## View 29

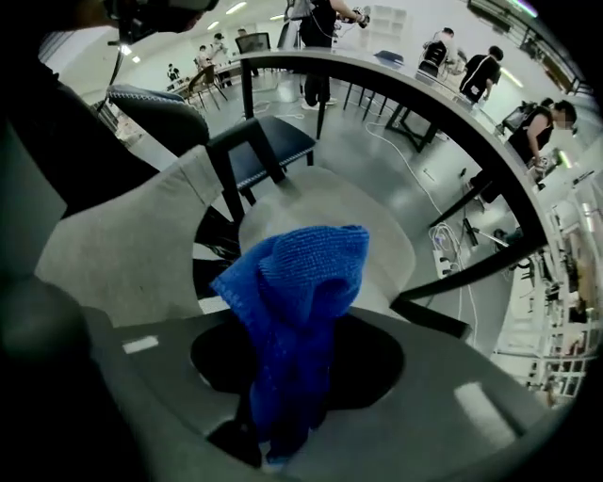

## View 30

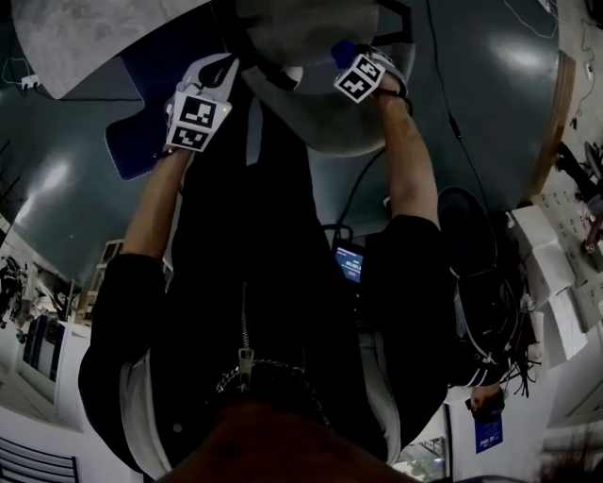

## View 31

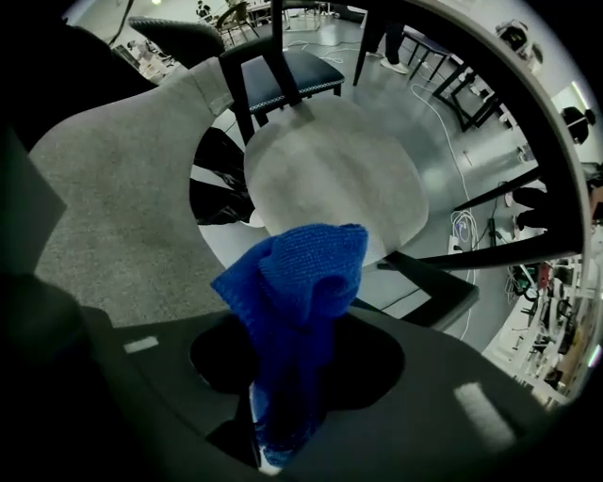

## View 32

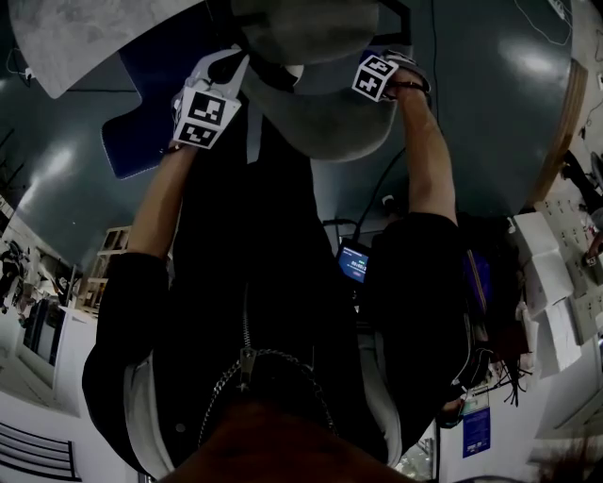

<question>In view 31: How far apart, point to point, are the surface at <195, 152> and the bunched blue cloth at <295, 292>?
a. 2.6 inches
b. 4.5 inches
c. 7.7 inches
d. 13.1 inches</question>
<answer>d</answer>
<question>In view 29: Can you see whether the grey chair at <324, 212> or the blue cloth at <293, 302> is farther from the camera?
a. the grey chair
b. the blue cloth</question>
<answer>a</answer>
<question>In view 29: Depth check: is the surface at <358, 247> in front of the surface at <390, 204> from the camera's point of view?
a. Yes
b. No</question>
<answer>a</answer>
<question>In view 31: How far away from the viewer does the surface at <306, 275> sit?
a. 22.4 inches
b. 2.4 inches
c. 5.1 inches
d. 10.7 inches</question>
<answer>b</answer>
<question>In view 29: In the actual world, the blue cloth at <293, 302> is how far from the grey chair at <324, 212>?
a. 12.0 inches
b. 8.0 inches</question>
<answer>a</answer>
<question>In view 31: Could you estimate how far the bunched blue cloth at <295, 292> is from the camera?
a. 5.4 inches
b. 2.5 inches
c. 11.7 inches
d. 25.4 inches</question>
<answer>b</answer>
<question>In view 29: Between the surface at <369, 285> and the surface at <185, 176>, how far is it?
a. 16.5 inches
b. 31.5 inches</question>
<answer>a</answer>
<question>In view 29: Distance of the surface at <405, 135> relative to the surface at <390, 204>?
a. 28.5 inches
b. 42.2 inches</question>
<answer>b</answer>
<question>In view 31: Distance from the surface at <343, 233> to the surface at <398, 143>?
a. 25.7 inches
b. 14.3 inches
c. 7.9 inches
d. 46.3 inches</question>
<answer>b</answer>
